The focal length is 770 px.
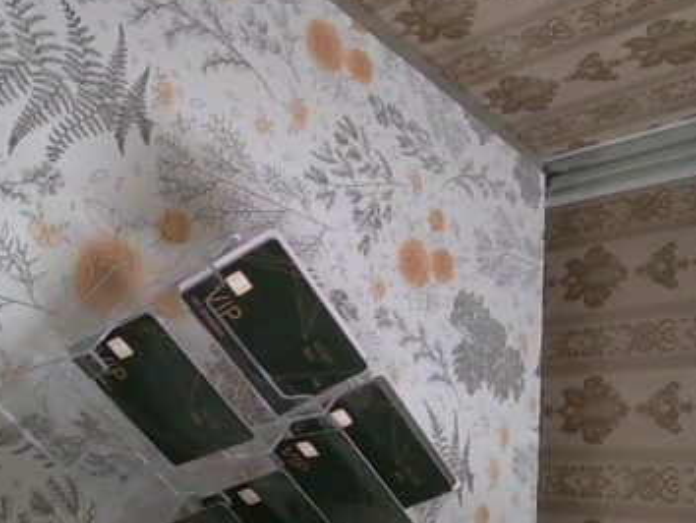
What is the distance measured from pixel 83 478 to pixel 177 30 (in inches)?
10.75

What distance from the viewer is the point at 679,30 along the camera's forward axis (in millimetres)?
662

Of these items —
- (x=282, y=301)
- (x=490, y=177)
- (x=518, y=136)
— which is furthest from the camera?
(x=518, y=136)

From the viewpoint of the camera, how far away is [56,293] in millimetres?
380

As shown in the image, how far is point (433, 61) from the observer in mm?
705

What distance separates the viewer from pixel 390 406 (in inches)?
15.40

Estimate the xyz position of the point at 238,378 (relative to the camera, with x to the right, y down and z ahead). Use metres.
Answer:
(-0.054, 0.057, 0.371)

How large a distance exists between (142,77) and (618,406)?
1.829ft

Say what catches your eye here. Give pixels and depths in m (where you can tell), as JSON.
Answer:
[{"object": "credit cards", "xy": [280, 323], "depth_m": 0.365}, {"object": "clear rack", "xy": [44, 413]}]

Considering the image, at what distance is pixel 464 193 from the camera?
0.701 meters

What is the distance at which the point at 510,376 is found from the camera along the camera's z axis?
2.335ft

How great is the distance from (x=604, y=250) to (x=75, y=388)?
2.022 feet

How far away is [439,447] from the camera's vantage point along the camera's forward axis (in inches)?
24.04

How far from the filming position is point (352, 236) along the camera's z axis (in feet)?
1.870

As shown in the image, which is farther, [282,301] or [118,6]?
[118,6]

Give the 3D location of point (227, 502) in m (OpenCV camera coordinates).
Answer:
(-0.062, 0.124, 0.383)

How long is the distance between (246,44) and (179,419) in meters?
0.269

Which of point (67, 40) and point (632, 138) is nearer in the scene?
point (67, 40)
